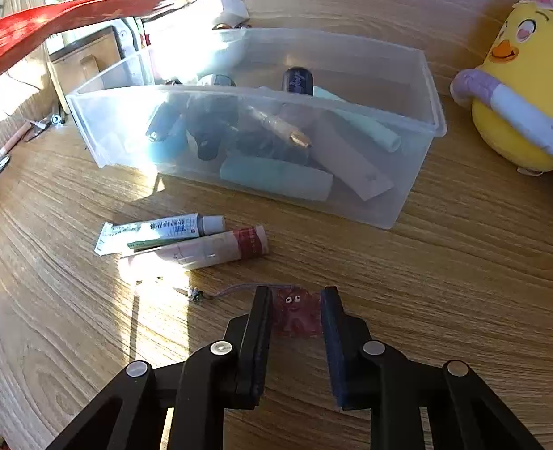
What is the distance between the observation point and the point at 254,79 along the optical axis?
0.884 ft

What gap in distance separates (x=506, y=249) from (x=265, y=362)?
169mm

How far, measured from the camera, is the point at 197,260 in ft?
0.442

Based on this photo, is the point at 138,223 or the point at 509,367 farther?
the point at 138,223

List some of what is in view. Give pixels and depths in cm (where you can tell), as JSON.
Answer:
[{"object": "yellow chick plush", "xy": [539, 92]}, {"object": "clear plastic bin", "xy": [421, 79]}, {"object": "small pink translucent charm", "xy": [297, 311], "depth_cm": 12.1}]

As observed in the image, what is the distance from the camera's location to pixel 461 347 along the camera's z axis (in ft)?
0.344

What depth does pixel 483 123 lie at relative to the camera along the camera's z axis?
187mm

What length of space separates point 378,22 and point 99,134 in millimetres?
325

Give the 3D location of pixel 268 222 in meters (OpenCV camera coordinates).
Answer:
(-0.005, -0.001, 0.163)

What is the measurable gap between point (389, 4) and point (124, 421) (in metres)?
0.396

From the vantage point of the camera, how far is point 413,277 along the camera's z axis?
13.3 cm

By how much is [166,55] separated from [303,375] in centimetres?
31.0

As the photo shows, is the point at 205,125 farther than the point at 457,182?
No

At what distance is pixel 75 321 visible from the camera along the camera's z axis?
123 millimetres

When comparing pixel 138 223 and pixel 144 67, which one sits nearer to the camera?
pixel 138 223

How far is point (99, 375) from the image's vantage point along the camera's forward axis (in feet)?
0.343

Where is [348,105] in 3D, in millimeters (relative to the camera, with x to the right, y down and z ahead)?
(30, -50, 105)

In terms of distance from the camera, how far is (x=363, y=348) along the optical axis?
74 millimetres
